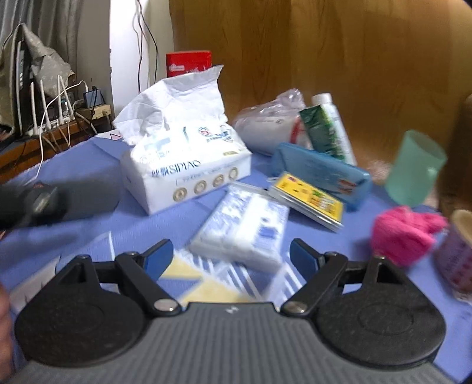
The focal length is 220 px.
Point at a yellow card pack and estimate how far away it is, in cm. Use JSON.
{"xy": [310, 201], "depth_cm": 22.5}
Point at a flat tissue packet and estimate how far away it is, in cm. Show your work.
Position in the image: (245, 230)
Opposite edges: (208, 217), (284, 235)
Size in pixels = √((284 − 208)² + (235 − 217)²) = 78 px
Physical size ≈ 7.1 cm
Distance from the camera = focal length × physical size ÷ size in pixels = 220 × 7.1 ÷ 78 = 20.0 cm
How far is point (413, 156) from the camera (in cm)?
22.4
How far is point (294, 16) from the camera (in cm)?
32.6
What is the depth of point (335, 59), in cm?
32.8
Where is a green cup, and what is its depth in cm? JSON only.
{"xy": [416, 168], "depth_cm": 22.3}
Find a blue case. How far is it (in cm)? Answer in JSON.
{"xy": [321, 174], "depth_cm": 26.4}
